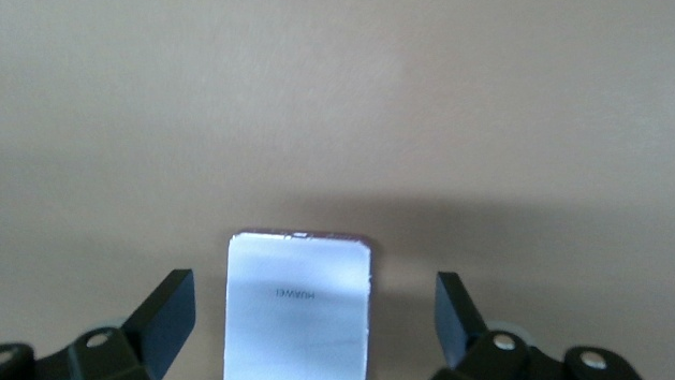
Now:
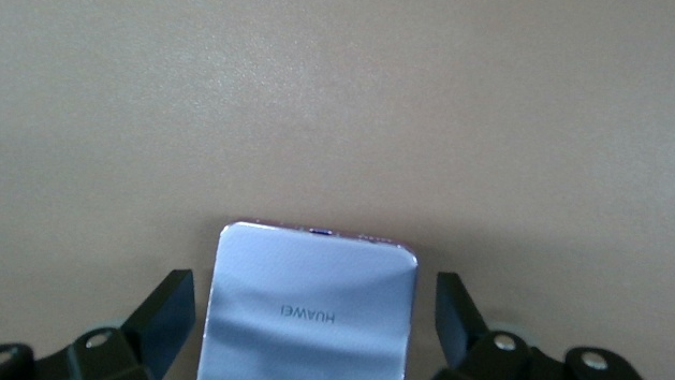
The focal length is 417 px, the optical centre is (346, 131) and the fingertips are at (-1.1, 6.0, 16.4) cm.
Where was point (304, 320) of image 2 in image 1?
[293, 299]
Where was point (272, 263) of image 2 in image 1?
[267, 260]
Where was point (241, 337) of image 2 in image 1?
[252, 312]
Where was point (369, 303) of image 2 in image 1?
[337, 283]
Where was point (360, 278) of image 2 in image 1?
[329, 266]
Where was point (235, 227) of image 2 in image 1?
[239, 237]
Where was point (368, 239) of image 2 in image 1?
[334, 237]
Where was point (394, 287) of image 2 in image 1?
[354, 271]
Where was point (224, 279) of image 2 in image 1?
[236, 272]
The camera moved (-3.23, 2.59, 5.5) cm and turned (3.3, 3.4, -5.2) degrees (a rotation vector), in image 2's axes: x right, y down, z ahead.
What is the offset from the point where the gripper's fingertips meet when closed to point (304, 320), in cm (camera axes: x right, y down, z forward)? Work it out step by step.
In image 1: (293, 299)
Lens distortion: small
Corrected for the turn = (293, 299) rotated by (-3.3, -3.4, 5.2) degrees = (249, 323)
Shift in x = 249 - 304 = -55 px
Pixels from centre = 249 - 346 = -97 px
Depth = (focal length · move right - pixels from centre · move ahead) / shift = (417 · (-3.23) - (-97) · 5.5) / (-55) = (-1346.91 - (-533.5)) / (-55) = -813.41 / (-55) = 14.8 cm
Right of the camera = (x - centre x) · depth / focal length = (304 - 346) · 14.8 / 417 = -1.5 cm
Down from the camera = (y - centre y) · depth / focal length = (320 - 131) · 14.8 / 417 = 6.7 cm
From the fingertips = (right, down, depth) - fingertips = (-1.5, 6.7, 14.8) - (-1.1, 6.0, 16.4) = (-0.4, 0.7, -1.6) cm
Would the fingertips close on that exact spot? yes
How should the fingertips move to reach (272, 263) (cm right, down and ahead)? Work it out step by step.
In image 1: (267, 260)
Lens distortion: small
Corrected for the turn = (267, 260) rotated by (-3.3, -3.4, 5.2) degrees = (226, 280)
Shift in x = 226 - 272 = -46 px
Pixels from centre = 226 - 346 = -120 px
Depth = (focal length · move right - pixels from centre · move ahead) / shift = (417 · (-3.23) - (-120) · 5.5) / (-46) = (-1346.91 - (-660)) / (-46) = -686.91 / (-46) = 14.9 cm
Right of the camera = (x - centre x) · depth / focal length = (272 - 346) · 14.9 / 417 = -2.6 cm
Down from the camera = (y - centre y) · depth / focal length = (263 - 131) · 14.9 / 417 = 4.7 cm
From the fingertips = (right, down, depth) - fingertips = (-2.6, 4.7, 14.9) - (-1.1, 6.0, 16.4) = (-1.5, -1.3, -1.5) cm
Would the fingertips close on that exact spot? maybe
